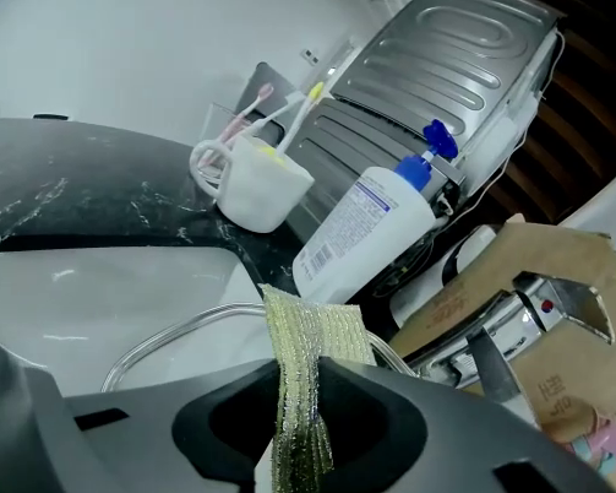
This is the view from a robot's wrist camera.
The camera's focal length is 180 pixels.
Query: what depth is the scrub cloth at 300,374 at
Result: As far as I can tell, the scrub cloth at 300,374 is 3.5 in from the camera.
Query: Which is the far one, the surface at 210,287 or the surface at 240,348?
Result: Between the surface at 210,287 and the surface at 240,348, the object deeper in the scene is the surface at 210,287.
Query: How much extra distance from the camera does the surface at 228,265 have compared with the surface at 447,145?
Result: The surface at 228,265 sits deeper in the scene than the surface at 447,145, by 2.6 in.
